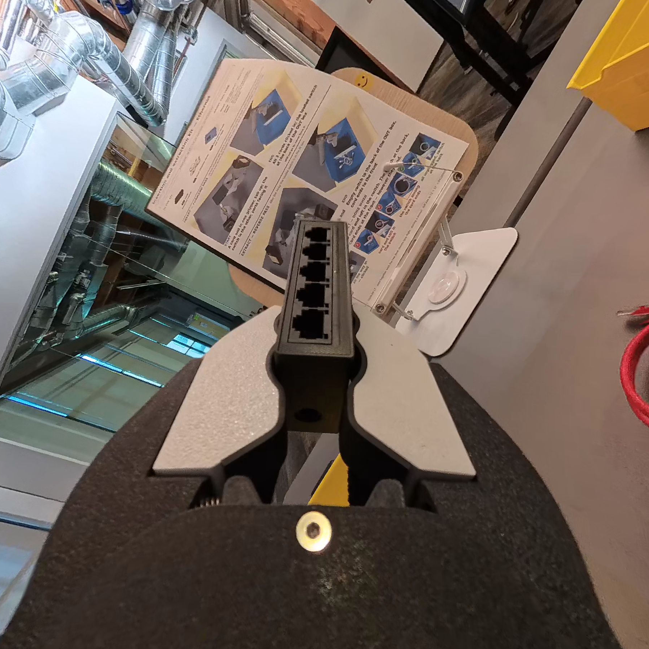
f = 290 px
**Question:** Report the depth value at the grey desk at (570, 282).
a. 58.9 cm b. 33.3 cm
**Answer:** b

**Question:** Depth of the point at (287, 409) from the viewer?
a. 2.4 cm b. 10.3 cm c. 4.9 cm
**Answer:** b

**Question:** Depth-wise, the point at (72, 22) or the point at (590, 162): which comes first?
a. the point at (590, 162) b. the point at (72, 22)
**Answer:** a

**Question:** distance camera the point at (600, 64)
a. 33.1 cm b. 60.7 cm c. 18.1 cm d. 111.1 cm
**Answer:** a

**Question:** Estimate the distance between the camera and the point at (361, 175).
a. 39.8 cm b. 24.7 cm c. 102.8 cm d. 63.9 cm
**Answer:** a

